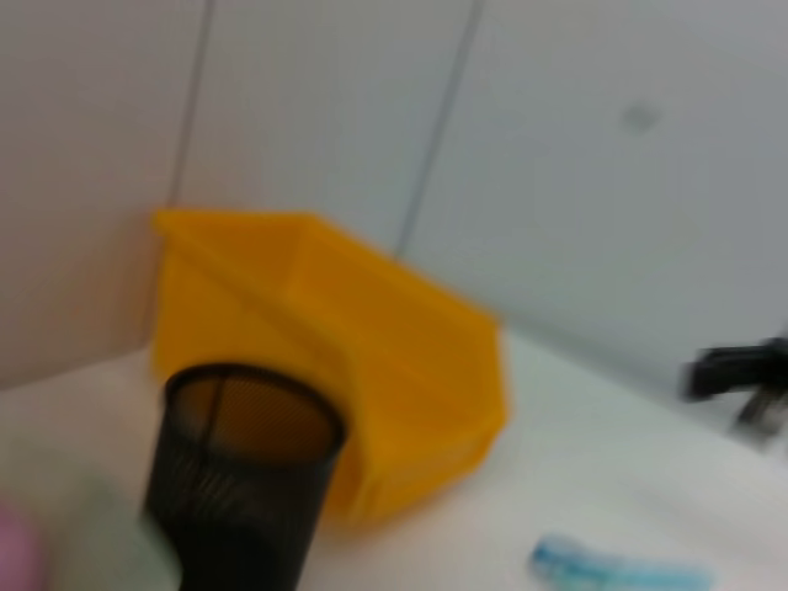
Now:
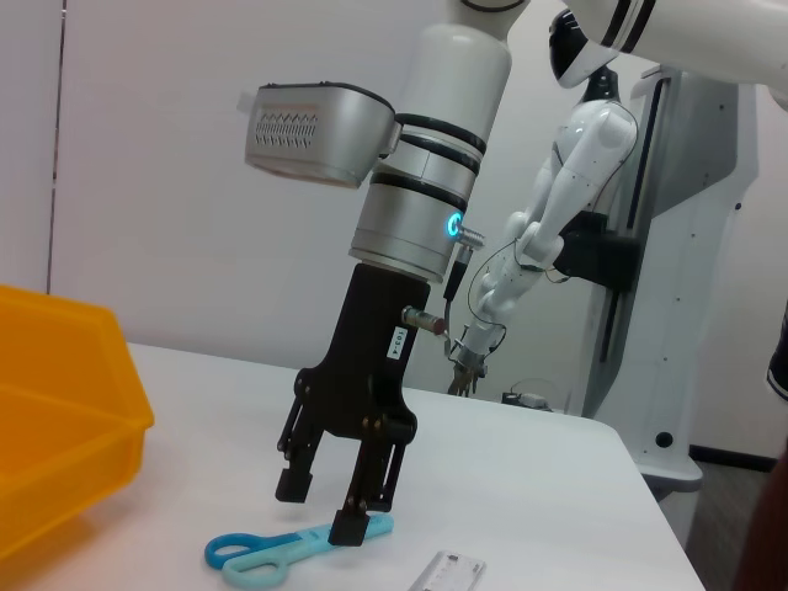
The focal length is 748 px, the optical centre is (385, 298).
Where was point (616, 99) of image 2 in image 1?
out of view
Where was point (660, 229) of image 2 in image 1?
out of view
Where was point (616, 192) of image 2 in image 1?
out of view
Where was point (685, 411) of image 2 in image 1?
out of view
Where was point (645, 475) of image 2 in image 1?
out of view
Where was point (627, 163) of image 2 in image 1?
out of view
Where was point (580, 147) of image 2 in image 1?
out of view
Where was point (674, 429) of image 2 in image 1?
out of view
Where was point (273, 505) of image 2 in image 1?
out of view
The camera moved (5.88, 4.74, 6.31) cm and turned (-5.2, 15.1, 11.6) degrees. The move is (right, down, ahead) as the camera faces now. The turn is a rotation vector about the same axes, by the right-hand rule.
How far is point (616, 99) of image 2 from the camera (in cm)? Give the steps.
Same point in image 1: out of view, so can't triangulate
Depth ≈ 192.1 cm
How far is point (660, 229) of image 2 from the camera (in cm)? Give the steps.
Same point in image 1: out of view, so can't triangulate
Depth ≈ 189.9 cm
